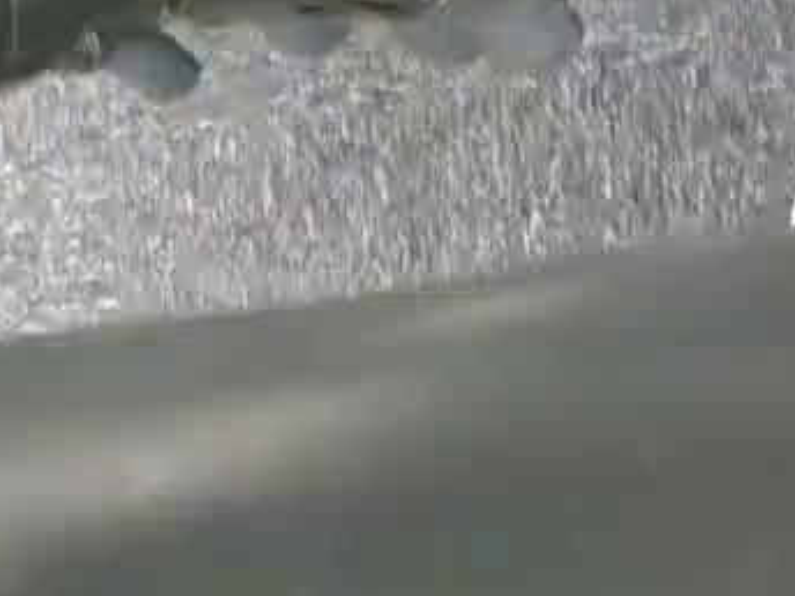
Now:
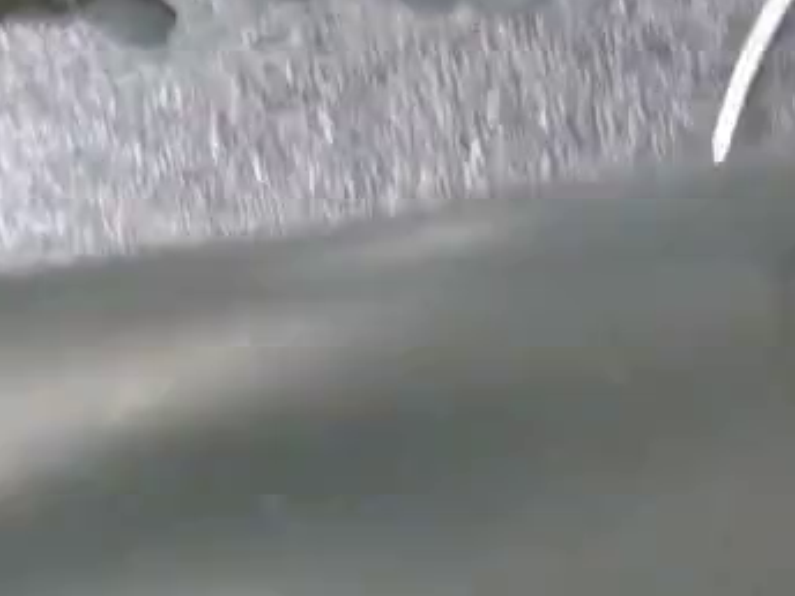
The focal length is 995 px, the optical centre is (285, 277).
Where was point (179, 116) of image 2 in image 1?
[232, 169]
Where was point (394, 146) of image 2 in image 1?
[451, 209]
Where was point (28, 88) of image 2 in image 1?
[82, 134]
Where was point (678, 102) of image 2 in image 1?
[750, 177]
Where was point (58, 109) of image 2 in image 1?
[112, 157]
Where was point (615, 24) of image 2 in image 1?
[686, 94]
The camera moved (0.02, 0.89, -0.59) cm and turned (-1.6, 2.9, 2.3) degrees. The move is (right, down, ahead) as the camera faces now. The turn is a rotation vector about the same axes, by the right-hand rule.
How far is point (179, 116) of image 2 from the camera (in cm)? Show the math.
In image 1: (232, 169)
Lens distortion: small
With the camera's turn undone = (232, 169) rotated by (1.6, -2.9, -2.3) degrees = (176, 144)
Parallax in y = 144 − 116 = 28 px
Pixels from centre = 144 − 277 = -133 px
Depth = (focal length × move down − pixels from centre × move ahead) / parallax = (995 × 0.89 − (-133) × (-0.59)) / 28 = (885.55 − 78.47) / 28 = 807.08 / 28 = 28.8 cm
